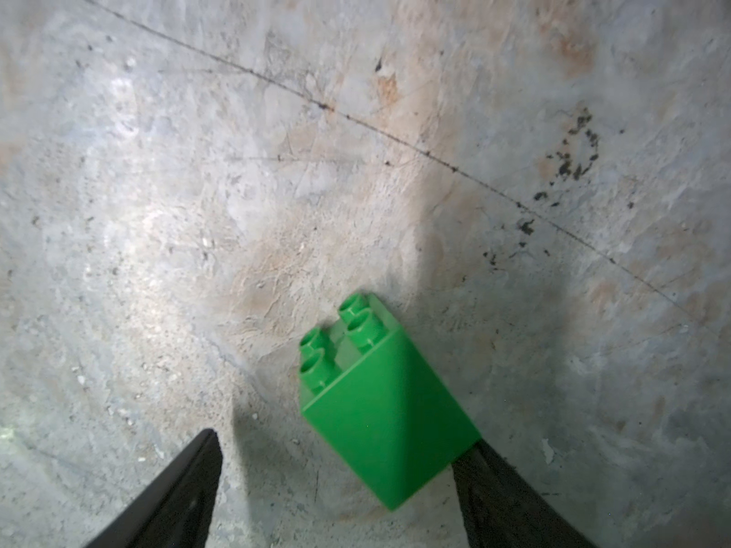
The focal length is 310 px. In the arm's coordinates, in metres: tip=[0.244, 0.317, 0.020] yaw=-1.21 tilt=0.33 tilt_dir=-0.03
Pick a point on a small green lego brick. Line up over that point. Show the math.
Small green lego brick: at (378, 404)
Spot straight below the gripper: (325, 413)
Offset right in the picture: about 0.010 m
Offset up in the picture: about 0.021 m
Picture right, in the arm's axes = (cos(yaw), sin(yaw)) = (cos(-1.21), sin(-1.21)) = (0.353, -0.936)
Picture up, in the arm's axes = (-sin(yaw), cos(yaw)) = (0.936, 0.353)
Move = offset right * picture right + offset up * picture up = 0.010 * (0.353, -0.936) + 0.021 * (0.936, 0.353) = (0.023, -0.002) m
Goal = tip + move = (0.244, 0.317) + (0.023, -0.002) = (0.267, 0.315) m
Length of the move = sqrt(0.023^2 + (-0.002)^2) = 0.023 m
Lined up before moving (within 0.02 m)? 0.023 >= 0.02, so no
